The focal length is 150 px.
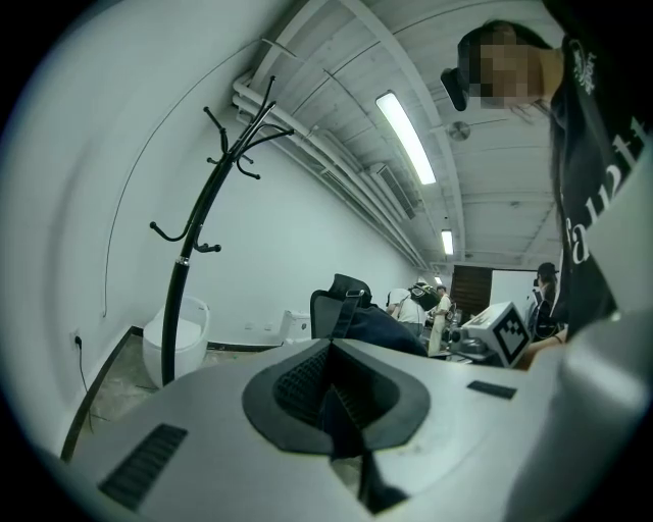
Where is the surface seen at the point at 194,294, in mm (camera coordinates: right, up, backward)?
(-1343, -331, -1247)

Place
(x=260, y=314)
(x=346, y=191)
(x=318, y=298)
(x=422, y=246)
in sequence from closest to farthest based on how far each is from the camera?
(x=318, y=298) → (x=260, y=314) → (x=346, y=191) → (x=422, y=246)

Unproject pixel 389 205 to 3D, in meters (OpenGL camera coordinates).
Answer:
(1.080, 0.990, -2.528)

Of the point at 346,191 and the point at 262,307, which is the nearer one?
the point at 262,307

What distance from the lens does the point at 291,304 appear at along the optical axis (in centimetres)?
202.2

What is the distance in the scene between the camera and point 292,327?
1.627 meters

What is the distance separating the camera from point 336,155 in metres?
1.719

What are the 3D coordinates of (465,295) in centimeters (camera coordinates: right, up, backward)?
(474.0, -116.9, -420.2)

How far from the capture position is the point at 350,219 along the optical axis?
2676 millimetres

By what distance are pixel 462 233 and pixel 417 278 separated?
113.48 inches

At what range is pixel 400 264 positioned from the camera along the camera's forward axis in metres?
4.181

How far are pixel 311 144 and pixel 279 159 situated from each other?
1.513 feet

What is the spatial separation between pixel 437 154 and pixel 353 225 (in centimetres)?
171.3

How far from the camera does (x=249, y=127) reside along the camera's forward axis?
1.505 feet

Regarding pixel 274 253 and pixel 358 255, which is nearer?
pixel 274 253

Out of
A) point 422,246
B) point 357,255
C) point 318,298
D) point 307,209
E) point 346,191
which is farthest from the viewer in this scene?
point 422,246

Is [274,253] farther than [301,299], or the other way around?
[301,299]

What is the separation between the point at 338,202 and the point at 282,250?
1261 mm

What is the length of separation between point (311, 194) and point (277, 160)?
0.658 meters

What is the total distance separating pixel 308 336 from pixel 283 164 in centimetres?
222.5

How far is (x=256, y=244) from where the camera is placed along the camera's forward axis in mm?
1666

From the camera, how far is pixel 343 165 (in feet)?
5.954

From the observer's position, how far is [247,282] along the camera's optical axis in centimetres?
162.6
